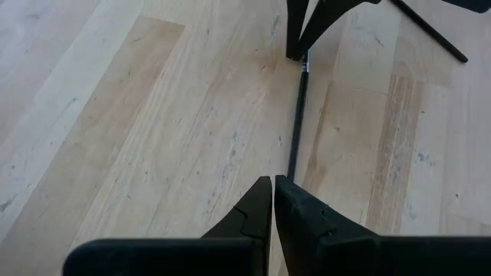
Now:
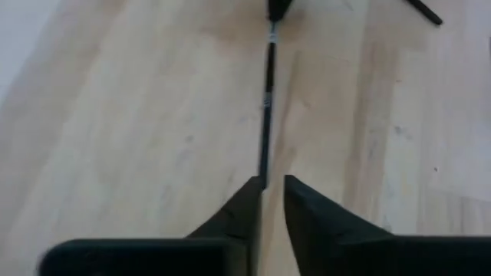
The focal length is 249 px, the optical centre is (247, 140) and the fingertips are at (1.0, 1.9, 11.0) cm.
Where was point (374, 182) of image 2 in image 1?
[397, 203]
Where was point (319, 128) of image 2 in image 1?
[348, 150]
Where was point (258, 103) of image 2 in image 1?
[290, 124]
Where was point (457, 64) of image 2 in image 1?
[482, 100]
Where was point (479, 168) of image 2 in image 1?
out of view
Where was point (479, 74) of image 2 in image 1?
out of view
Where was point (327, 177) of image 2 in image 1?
[353, 196]
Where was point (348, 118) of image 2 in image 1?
[375, 143]
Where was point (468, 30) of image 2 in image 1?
out of view
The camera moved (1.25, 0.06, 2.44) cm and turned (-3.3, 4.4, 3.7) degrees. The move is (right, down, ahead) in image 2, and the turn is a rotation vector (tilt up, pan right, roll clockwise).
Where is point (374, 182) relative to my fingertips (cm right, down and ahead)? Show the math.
In image 1: (397, 203)
Lens distortion: small
Corrected for the turn = (397, 203) rotated by (3.3, -4.4, -3.7) degrees = (374, 177)
Disparity in y = 177 - 182 = -5 px, too small to triangulate
Depth by eye ≈ 15.5 cm
Right of the camera = (x - centre x) × depth / focal length = (374 - 247) × 15.5 / 249 = 7.9 cm
Down from the camera = (y - centre y) × depth / focal length = (182 - 140) × 15.5 / 249 = 2.6 cm
Offset = (right, down, depth) - fingertips = (7.9, 2.6, 15.5) - (1.0, 1.9, 11.0) = (6.9, 0.7, 4.5) cm
Would the fingertips close on that exact spot? no
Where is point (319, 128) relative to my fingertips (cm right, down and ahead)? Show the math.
In image 1: (348, 150)
Lens distortion: small
Corrected for the turn = (348, 150) rotated by (3.3, -4.4, -3.7) degrees = (326, 130)
Disparity in x = 326 - 319 = 7 px, too small to triangulate
Depth by eye ≈ 16.5 cm
Right of the camera = (x - centre x) × depth / focal length = (319 - 247) × 16.5 / 249 = 4.8 cm
Down from the camera = (y - centre y) × depth / focal length = (128 - 140) × 16.5 / 249 = -0.8 cm
Offset = (right, down, depth) - fingertips = (4.8, -0.8, 16.5) - (1.0, 1.9, 11.0) = (3.8, -2.7, 5.5) cm
Would the fingertips close on that exact spot? no
